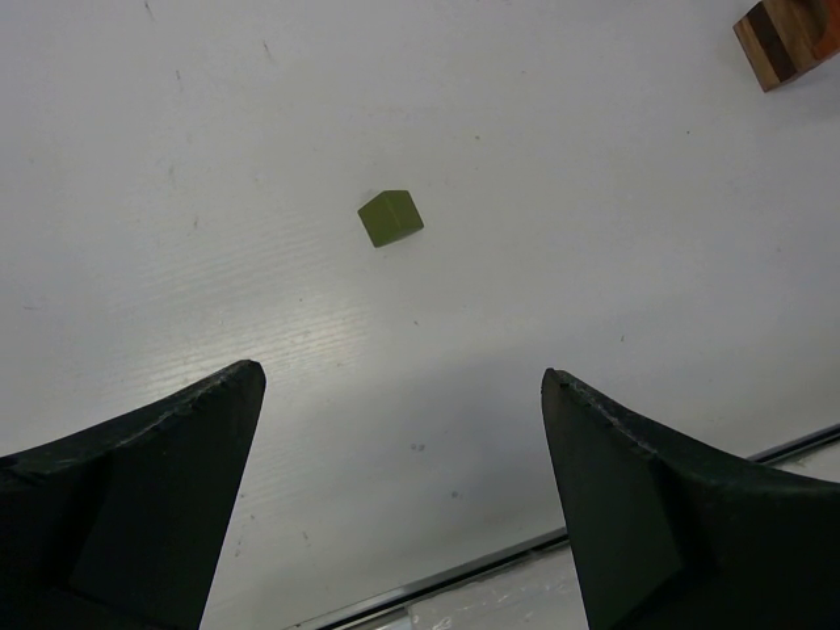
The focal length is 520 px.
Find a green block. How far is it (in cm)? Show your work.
Location: (390, 218)
Opposite edges: (365, 227), (414, 204)
Size in pixels = sqrt((414 - 365)^2 + (227 - 204)^2) = 54 px
Physical size ≈ 3.7 cm
Depth = focal length * physical size / size in pixels = 520 * 3.7 / 54 = 35.6 cm
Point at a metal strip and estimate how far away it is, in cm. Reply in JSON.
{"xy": [551, 545], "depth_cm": 34.9}
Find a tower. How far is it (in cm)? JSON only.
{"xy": [785, 38], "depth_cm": 37.1}
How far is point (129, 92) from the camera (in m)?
0.347
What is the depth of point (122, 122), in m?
0.345
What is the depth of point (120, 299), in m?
0.333
